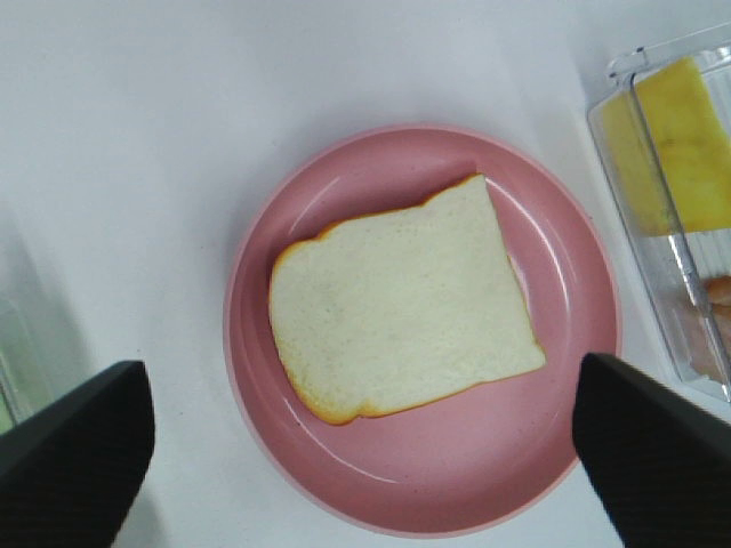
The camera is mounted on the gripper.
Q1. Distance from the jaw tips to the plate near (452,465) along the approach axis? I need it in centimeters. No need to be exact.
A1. 14 centimeters.

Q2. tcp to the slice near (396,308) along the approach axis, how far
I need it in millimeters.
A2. 157 millimeters.

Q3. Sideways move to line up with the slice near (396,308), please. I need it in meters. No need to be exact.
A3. Right 0.02 meters.

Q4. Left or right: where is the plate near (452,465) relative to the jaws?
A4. Right.

